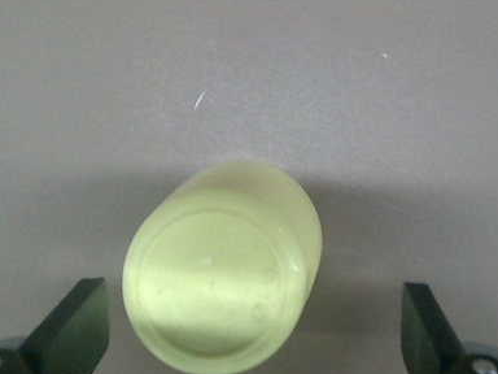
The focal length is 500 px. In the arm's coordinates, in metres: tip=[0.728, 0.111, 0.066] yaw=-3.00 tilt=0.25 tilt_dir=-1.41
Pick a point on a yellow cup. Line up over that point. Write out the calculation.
Yellow cup: pixel (221, 262)
Spot straight below the gripper: (259, 295)
Gap right in the picture ≈ -0.010 m
Gap up in the picture ≈ 0.013 m
Picture right, in the arm's axes = (cos(yaw), sin(yaw)) = (cos(-3.00), sin(-3.00)) = (-0.990, -0.141)
Picture up, in the arm's axes = (-sin(yaw), cos(yaw)) = (0.141, -0.990)
Move = gap right × picture right + gap up × picture up = -0.010 × (-0.990, -0.141) + 0.013 × (0.141, -0.990) = (0.012, -0.011) m
Goal = tip + move = (0.728, 0.111) + (0.012, -0.011) = (0.740, 0.100) m
Distance to move = √(0.012² + (-0.011)²) = 0.016 m
Already lined up (within 0.02 m)? 0.016 < 0.02, so yes
